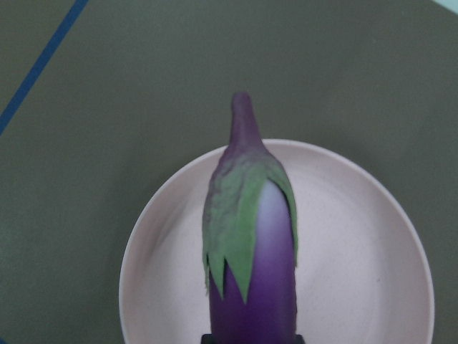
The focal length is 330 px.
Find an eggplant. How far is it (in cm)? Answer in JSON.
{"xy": [248, 220], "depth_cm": 10.3}
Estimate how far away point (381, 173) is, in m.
0.237
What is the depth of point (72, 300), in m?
0.271
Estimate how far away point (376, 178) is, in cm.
23.7
